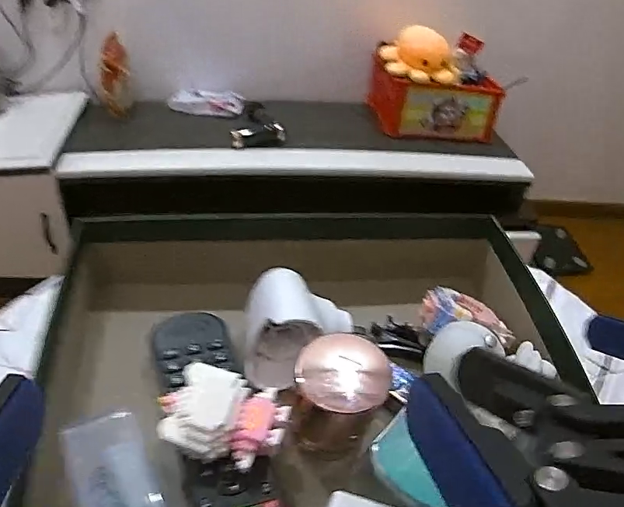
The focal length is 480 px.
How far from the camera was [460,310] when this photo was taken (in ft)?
0.874

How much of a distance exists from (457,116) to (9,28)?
122.0 centimetres

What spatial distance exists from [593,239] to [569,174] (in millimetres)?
272

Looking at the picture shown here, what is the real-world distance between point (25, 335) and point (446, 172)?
1010mm

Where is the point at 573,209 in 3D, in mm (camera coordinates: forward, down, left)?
(1769, -171, -1094)

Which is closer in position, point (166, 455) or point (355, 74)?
point (166, 455)

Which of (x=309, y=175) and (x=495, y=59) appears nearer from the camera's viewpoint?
(x=309, y=175)

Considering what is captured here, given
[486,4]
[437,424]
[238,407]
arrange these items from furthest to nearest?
[486,4] → [238,407] → [437,424]

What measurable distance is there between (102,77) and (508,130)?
1.271 meters

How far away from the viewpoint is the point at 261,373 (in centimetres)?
25.9

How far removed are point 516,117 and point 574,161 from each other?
1.239 ft

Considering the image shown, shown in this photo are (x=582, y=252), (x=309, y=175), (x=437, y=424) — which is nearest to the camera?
(x=437, y=424)

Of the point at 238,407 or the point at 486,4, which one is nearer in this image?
the point at 238,407

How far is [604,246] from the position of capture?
1660mm

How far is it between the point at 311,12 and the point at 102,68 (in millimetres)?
563

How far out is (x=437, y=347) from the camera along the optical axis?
0.778 ft

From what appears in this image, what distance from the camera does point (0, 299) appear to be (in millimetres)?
1127

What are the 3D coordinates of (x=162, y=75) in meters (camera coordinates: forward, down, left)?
(1.192, -0.486, 0.394)

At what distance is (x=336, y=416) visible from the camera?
201mm

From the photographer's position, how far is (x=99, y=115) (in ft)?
3.702

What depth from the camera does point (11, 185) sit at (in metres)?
0.910

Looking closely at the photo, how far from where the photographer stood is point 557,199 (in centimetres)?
173.5

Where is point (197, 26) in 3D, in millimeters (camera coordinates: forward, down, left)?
(1124, -595, 278)
